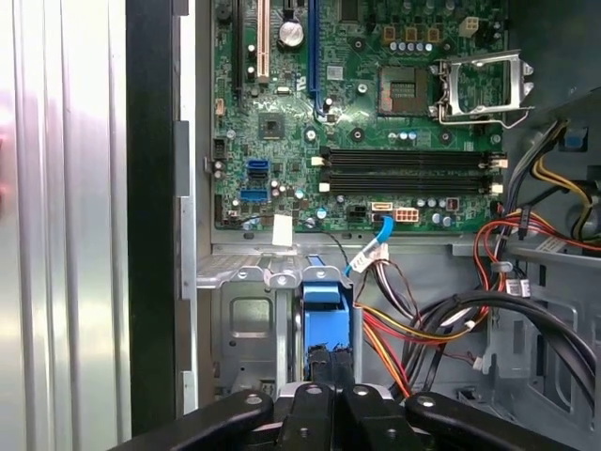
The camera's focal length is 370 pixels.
distant one of pixel (384, 289), pixel (160, 214): Pixel (384, 289).
more distant of pixel (523, 92) / pixel (313, 299): Pixel (523, 92).
distance camera to pixel (509, 159): 12.9 inches.
pixel (534, 363) observed depth: 12.9 inches.
pixel (386, 266) depth estimate: 12.8 inches.
